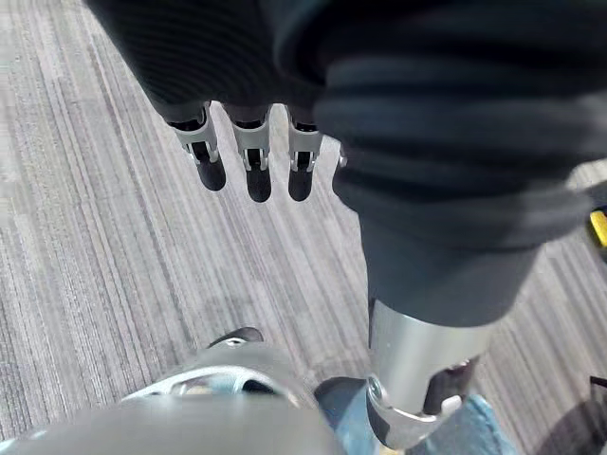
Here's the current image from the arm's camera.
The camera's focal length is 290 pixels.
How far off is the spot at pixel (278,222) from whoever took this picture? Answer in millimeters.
The spot at pixel (278,222) sits about 656 mm away.
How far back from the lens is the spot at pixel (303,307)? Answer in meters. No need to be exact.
0.62 m or so.
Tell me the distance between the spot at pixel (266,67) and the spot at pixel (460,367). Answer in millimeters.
104 mm
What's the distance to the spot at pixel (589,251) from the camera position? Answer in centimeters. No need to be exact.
About 107 cm from the camera.
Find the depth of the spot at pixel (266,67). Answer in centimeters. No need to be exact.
About 6 cm from the camera.
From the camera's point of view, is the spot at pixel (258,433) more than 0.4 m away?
No
